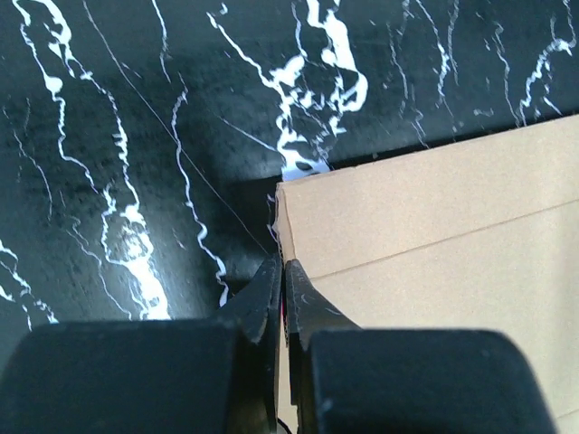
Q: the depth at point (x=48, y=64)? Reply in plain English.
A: The range from the camera to point (x=48, y=64) is 15.9 cm.
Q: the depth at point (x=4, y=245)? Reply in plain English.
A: The range from the camera to point (x=4, y=245) is 17.0 cm.
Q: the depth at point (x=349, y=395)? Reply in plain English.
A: The range from the camera to point (x=349, y=395) is 3.0 cm.
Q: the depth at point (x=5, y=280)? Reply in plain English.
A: The range from the camera to point (x=5, y=280) is 17.3 cm.
